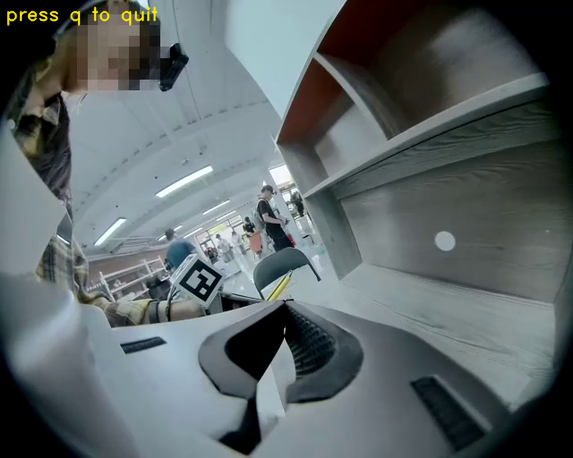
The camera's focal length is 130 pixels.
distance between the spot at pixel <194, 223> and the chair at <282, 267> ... 413 centimetres
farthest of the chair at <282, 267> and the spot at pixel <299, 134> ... The chair at <282, 267>
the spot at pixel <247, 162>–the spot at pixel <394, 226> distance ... 387 centimetres
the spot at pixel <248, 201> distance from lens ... 430 centimetres
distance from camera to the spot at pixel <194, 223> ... 384 centimetres
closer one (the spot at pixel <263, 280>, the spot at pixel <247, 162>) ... The spot at pixel <263, 280>
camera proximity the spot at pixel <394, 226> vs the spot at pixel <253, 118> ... The spot at pixel <394, 226>
